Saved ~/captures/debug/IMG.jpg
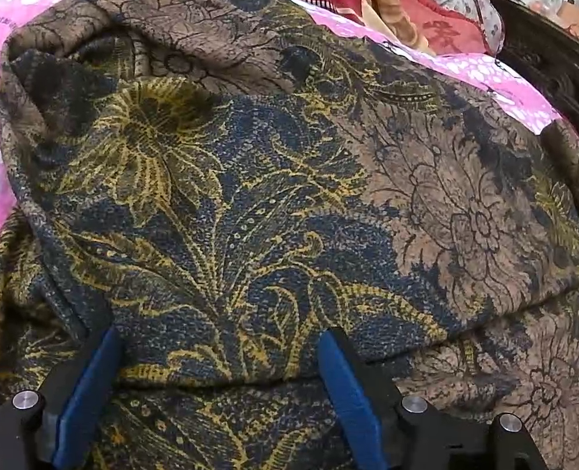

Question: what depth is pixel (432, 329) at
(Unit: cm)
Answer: Approx. 13.4 centimetres

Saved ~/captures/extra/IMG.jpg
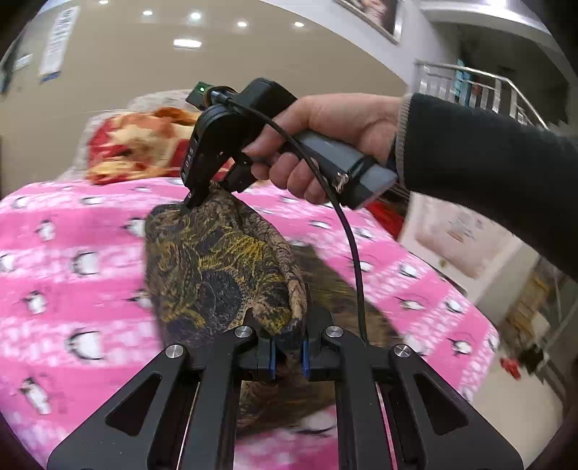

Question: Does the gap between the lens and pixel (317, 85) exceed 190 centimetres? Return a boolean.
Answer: False

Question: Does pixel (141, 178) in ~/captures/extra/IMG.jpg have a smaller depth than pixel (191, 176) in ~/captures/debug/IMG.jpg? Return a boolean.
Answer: False

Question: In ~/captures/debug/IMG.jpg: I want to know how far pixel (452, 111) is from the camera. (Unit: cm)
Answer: Approx. 23.7 centimetres

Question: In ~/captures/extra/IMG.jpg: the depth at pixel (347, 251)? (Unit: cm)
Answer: Approx. 47.4 centimetres

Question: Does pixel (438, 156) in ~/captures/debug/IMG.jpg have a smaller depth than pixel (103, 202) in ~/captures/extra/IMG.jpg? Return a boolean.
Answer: True

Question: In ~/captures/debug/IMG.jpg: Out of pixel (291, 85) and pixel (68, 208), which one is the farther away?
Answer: Pixel (291, 85)

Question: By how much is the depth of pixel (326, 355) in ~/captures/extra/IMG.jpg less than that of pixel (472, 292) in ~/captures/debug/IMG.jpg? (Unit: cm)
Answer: 8.4 centimetres

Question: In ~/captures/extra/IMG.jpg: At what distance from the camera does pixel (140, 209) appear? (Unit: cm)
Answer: Approx. 33.9 centimetres

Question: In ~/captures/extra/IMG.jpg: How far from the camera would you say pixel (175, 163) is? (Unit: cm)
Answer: Approx. 71.1 centimetres

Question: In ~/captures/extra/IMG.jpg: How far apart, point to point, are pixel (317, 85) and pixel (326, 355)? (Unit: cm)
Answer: Approx. 172.9 centimetres

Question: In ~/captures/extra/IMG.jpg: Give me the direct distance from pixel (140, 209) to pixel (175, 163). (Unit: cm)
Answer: Approx. 45.3 centimetres

